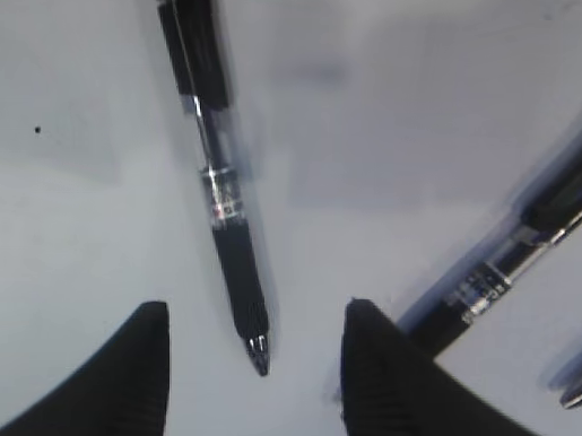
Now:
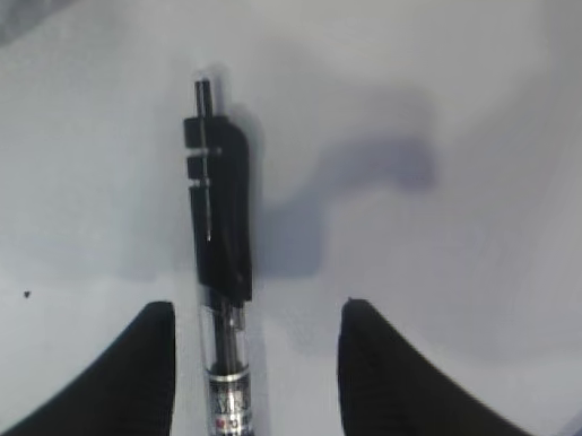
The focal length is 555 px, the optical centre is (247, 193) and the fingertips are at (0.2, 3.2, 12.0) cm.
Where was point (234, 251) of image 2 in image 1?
[206, 62]
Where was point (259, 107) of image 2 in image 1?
out of view
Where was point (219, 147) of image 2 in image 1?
out of view
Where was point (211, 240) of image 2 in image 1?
[186, 50]
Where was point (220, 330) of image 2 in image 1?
[205, 132]
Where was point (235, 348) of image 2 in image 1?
[220, 147]
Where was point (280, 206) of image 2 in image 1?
[247, 29]
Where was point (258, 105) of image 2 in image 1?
out of view
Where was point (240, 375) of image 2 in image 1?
[227, 169]
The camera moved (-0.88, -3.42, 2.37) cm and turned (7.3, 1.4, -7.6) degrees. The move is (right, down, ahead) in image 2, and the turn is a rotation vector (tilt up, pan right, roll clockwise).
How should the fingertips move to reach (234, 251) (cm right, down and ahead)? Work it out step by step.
Same point in image 1: (206, 62)
Lens distortion: small
Without the rotation = (206, 62) rotated by (-7.3, -1.4, 7.6) degrees = (206, 129)
Parallax in y = 129 - 251 = -122 px
Pixels from centre = 129 - 193 = -64 px
Depth = (focal length * move down - pixels from centre * move ahead) / parallax = (555 * (-3.42) - (-64) * 2.37) / (-122) = (-1898.1 - (-151.68)) / (-122) = -1746.42 / (-122) = 14.3 cm
Right of the camera = (x - centre x) * depth / focal length = (234 - 247) * 14.3 / 555 = -0.3 cm
Down from the camera = (y - centre y) * depth / focal length = (251 - 193) * 14.3 / 555 = 1.5 cm
From the fingertips = (right, down, depth) - fingertips = (-0.3, 1.5, 14.3) - (0.2, 3.2, 12.0) = (-0.5, -1.7, 2.3) cm
Is that point where the fingertips would close? no
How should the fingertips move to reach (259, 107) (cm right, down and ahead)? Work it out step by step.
Same point in image 1: out of view, so can't triangulate
Depth by eye ≈ 14.5 cm
Right of the camera = (x - centre x) * depth / focal length = (259 - 247) * 14.5 / 555 = 0.3 cm
Down from the camera = (y - centre y) * depth / focal length = (107 - 193) * 14.5 / 555 = -2.2 cm
From the fingertips = (right, down, depth) - fingertips = (0.3, -2.2, 14.5) - (0.2, 3.2, 12.0) = (0.1, -5.4, 2.5) cm
Is that point where the fingertips would close? no
